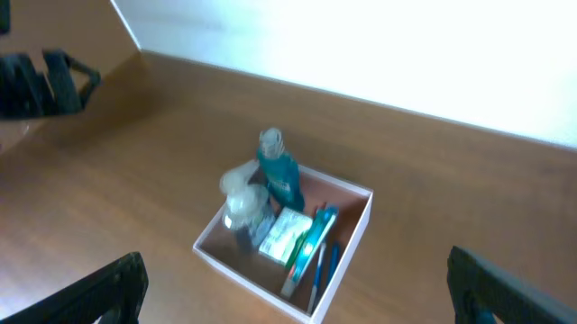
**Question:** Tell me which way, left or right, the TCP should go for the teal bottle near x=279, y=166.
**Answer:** left

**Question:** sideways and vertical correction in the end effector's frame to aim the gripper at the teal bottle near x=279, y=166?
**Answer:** left: 1.1 centimetres, down: 11.2 centimetres

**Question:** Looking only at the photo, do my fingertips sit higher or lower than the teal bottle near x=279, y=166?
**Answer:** lower

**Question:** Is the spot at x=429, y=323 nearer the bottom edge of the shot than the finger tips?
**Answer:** yes

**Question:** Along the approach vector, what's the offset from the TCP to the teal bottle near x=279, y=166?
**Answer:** 31.3 centimetres

